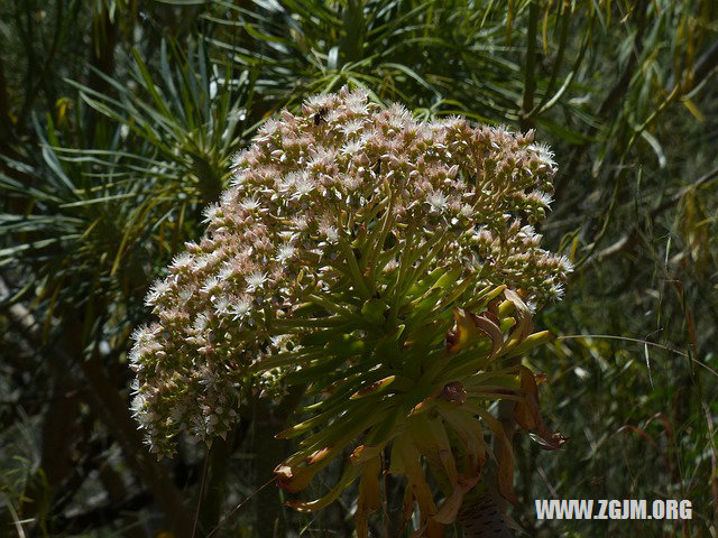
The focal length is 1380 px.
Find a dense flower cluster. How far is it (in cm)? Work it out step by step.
Position in the image: (319, 238)
Opposite edges: (134, 352), (531, 133)
Apparent span = √((531 - 134)² + (352 - 133)²) = 453 px
Physical span ≈ 25.0 cm
Distance = focal length · physical span / apparent span = 1380 · 25.0 / 453 = 76.2 cm
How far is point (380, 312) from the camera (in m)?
0.741
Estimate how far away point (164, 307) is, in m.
0.783
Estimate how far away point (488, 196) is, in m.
0.780
